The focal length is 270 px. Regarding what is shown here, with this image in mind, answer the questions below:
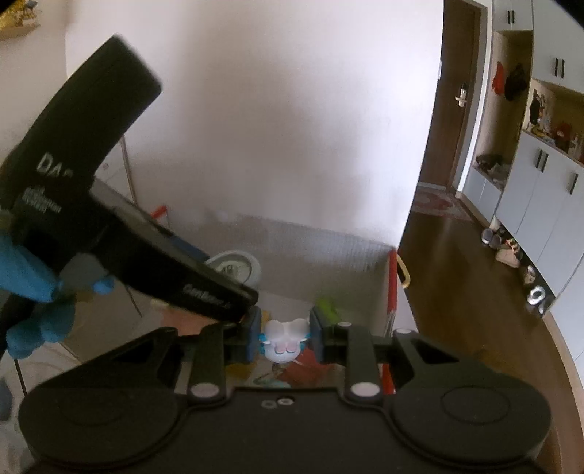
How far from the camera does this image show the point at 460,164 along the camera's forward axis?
226.7 centimetres

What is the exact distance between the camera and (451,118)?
2.095 meters

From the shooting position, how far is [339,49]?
0.748 meters

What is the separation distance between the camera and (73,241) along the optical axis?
81 millimetres

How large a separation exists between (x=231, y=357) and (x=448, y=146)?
295.6cm

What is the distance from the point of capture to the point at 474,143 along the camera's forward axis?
2033 mm

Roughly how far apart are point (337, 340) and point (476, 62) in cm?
298.1

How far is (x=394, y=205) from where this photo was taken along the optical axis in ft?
3.620

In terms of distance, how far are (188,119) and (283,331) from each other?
1.068 metres

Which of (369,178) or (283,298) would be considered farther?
(369,178)

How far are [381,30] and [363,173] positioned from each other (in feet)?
1.920

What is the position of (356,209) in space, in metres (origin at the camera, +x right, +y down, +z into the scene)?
(0.301, -0.170, 1.138)

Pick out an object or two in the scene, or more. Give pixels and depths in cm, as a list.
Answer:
- small white figurine (285, 337): 13.2 cm

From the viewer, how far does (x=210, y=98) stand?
0.899 metres

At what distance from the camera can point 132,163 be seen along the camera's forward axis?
3.558 feet

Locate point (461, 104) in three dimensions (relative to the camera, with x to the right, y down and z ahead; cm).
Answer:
(171.5, -141.9, 197.2)

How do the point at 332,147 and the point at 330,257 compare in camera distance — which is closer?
the point at 330,257
